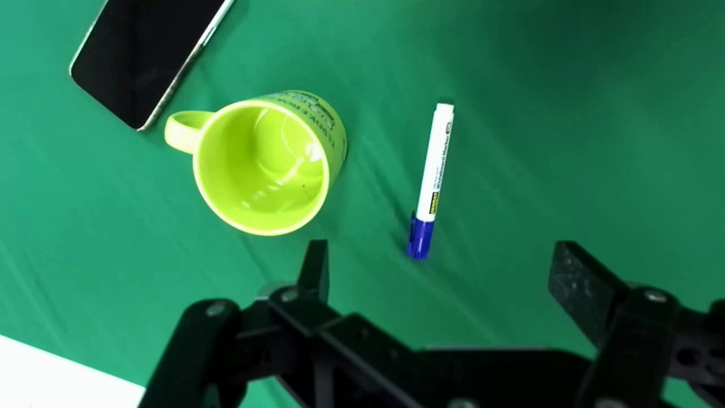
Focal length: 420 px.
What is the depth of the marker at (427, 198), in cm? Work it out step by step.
Real size ≈ 13.3 cm
Edge pixels: (415, 259), (446, 103)
Size in pixels = sqrt((446 - 415)^2 + (259 - 103)^2) = 159 px
Depth = focal length * real size / size in pixels = 420 * 13.3 / 159 = 35.1 cm
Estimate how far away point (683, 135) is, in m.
0.316
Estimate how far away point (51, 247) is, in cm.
40.1
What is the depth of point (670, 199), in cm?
33.4
